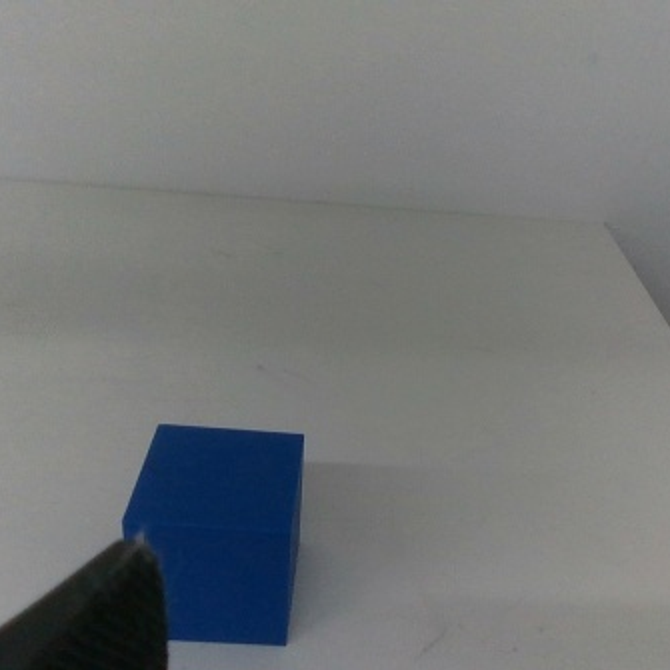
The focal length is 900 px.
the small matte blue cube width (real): 51 millimetres
